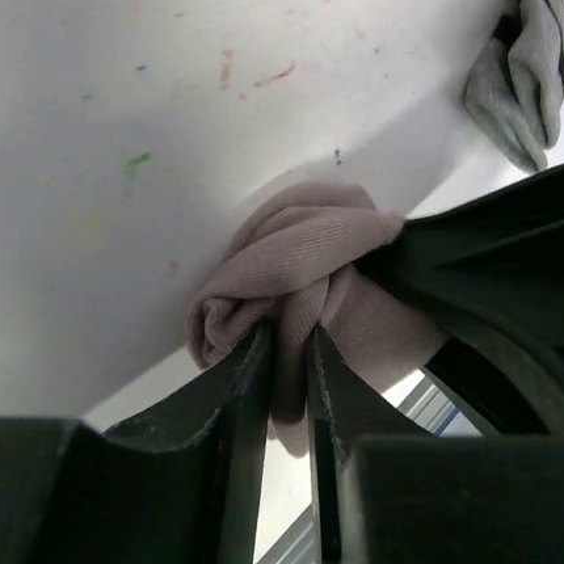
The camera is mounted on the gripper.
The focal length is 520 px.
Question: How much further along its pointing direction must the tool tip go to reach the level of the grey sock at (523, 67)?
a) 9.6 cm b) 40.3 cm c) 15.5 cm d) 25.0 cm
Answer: a) 9.6 cm

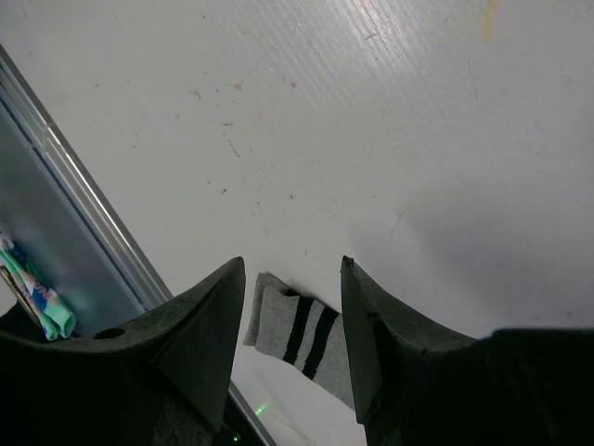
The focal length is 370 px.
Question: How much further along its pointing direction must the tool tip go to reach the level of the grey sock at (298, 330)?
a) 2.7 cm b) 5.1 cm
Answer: a) 2.7 cm

